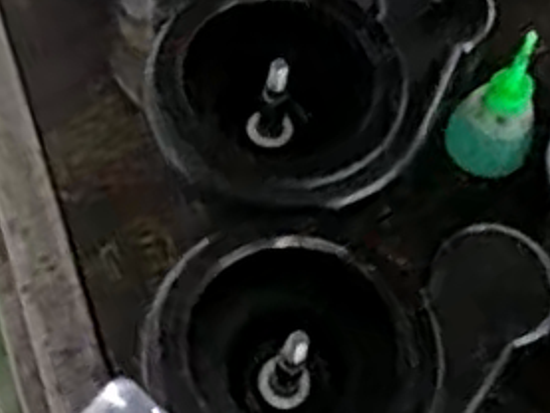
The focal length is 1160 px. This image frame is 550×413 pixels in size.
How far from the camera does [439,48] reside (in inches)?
21.02

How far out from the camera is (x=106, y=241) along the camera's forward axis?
0.674 m

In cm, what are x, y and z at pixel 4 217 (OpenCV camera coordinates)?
(-15.8, 0.7, 67.1)

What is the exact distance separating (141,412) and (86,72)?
1.347 feet

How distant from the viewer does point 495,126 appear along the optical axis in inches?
26.53

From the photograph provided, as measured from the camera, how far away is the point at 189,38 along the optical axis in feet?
1.724

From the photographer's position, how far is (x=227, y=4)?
531 millimetres

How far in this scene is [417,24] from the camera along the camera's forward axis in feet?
1.772

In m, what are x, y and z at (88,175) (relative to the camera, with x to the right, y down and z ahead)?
(-0.112, -0.018, 0.689)

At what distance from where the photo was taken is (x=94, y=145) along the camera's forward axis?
69.2 centimetres

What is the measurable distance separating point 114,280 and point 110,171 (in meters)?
0.067

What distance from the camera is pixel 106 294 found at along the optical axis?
666mm

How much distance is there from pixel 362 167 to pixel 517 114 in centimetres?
19.8

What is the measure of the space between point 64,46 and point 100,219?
0.119m

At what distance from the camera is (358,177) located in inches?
19.63

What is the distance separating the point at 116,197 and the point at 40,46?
12.0 cm

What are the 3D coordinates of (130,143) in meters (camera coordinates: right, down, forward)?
(-0.087, -0.037, 0.689)
